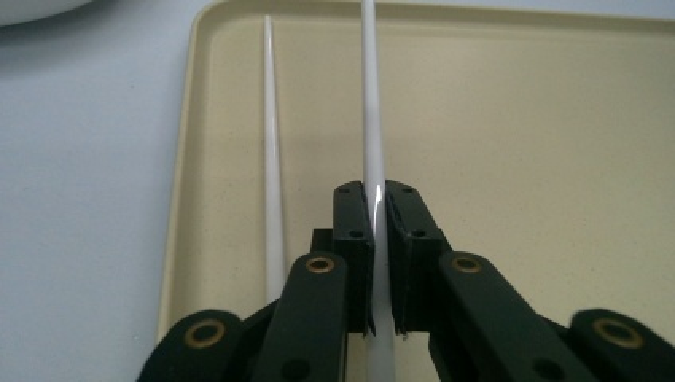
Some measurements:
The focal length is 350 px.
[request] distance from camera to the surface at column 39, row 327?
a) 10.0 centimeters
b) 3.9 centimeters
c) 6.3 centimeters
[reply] a)
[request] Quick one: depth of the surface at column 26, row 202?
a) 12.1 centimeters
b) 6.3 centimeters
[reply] a)
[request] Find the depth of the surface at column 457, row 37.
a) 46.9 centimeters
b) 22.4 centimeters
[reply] b)
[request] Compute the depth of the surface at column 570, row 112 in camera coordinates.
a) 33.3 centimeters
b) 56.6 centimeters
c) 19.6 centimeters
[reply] c)
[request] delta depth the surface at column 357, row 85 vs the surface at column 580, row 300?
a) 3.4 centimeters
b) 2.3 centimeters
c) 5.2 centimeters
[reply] c)
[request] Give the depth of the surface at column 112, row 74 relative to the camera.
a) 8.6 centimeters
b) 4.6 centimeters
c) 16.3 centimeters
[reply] c)
